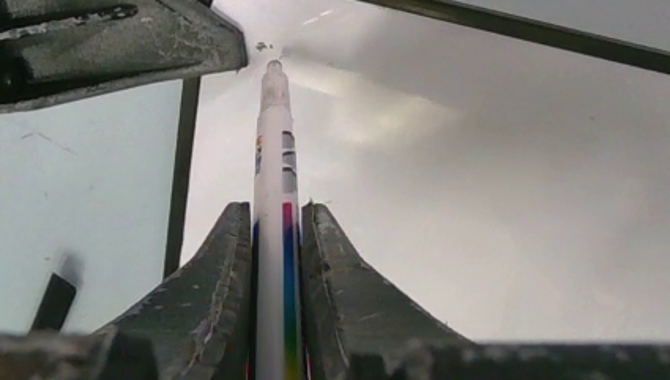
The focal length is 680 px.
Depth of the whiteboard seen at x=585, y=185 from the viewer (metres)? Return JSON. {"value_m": 0.217}
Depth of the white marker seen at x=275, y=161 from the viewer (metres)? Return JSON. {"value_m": 0.148}
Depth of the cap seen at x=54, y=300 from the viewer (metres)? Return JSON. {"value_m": 0.331}
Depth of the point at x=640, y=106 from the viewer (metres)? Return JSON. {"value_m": 0.201}
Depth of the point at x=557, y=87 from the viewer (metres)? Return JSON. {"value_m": 0.202}
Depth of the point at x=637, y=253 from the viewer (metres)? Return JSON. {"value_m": 0.228}
